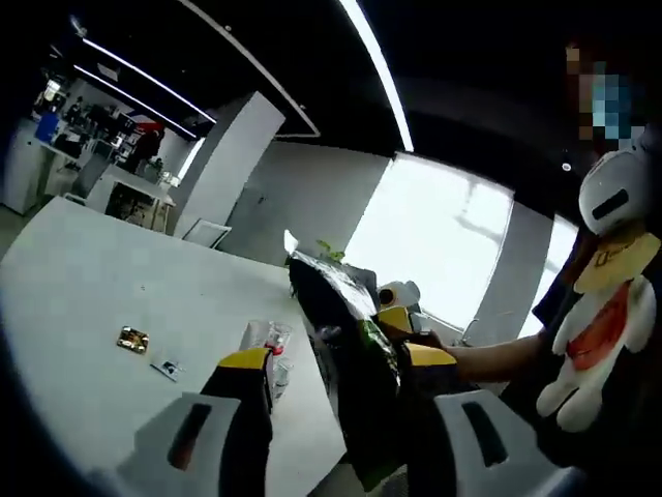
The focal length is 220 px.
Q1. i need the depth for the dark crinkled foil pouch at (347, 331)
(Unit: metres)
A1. 0.10 meters.

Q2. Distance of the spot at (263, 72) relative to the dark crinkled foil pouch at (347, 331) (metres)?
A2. 3.12 meters.

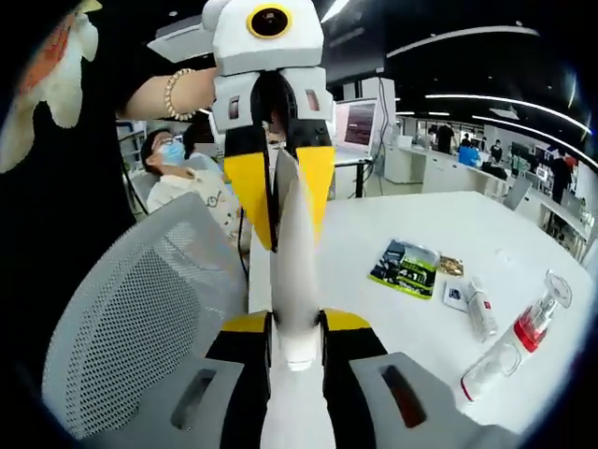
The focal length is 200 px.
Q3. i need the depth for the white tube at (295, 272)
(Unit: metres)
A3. 0.09 meters.

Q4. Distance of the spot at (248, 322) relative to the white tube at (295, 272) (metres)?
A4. 0.04 meters.

